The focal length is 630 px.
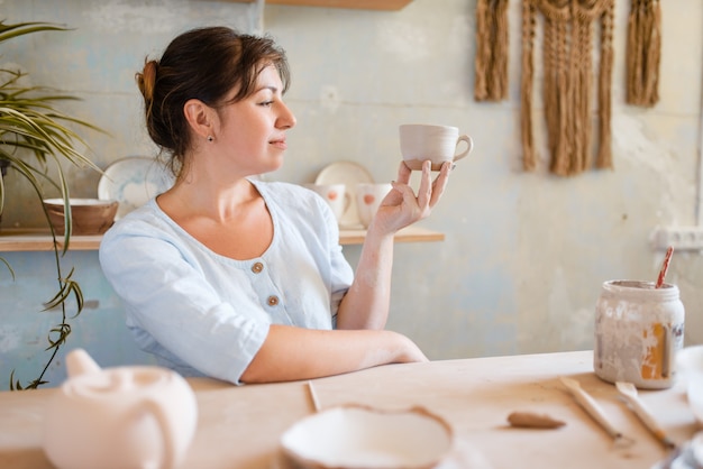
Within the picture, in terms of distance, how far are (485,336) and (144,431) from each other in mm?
2118

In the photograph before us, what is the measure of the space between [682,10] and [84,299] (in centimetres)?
262

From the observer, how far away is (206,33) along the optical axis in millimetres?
1407

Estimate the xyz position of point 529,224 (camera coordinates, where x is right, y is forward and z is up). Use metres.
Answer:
(0.73, 2.60, 0.04)

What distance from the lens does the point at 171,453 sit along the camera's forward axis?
2.17 ft

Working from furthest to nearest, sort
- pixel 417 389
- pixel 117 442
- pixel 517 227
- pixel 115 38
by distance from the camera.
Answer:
pixel 517 227, pixel 115 38, pixel 417 389, pixel 117 442

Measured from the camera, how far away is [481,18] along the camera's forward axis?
242 cm

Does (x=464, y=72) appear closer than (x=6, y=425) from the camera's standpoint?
No

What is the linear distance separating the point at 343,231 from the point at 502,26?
1.05 m

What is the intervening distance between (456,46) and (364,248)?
48.9 inches

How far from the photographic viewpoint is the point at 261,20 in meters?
2.23

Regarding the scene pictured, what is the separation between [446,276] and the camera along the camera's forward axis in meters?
2.54

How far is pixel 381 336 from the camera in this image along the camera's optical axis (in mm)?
1203

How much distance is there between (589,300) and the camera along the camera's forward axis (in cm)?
270

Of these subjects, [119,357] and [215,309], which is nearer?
[215,309]

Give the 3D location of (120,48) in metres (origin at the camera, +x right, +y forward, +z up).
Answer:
(-0.78, 2.15, 0.63)

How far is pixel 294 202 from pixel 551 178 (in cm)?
140

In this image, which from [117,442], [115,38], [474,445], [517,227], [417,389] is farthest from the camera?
[517,227]

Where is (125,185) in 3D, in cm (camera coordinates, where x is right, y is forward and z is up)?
(-77, 214, 17)

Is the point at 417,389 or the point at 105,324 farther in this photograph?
the point at 105,324

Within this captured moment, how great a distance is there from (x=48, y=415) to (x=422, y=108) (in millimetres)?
1948

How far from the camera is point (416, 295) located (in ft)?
8.25

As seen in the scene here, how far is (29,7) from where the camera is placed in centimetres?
207
